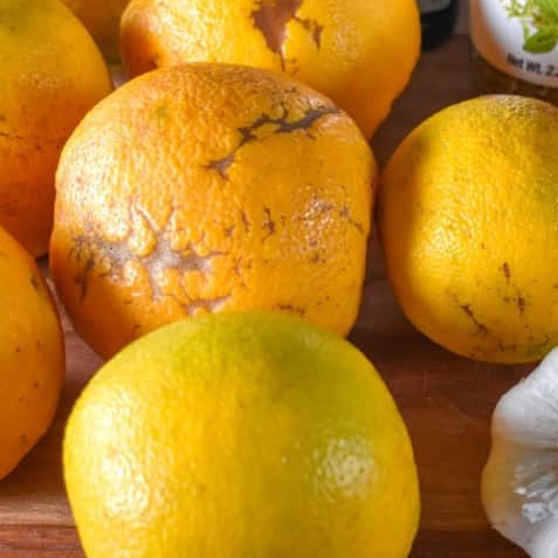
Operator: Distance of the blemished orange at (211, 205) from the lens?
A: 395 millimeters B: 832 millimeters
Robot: A
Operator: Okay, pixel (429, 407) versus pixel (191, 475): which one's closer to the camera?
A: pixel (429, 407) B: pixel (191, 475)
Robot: B
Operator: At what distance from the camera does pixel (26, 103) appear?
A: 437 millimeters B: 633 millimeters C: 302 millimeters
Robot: A
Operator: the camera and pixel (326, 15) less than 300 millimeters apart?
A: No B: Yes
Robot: A
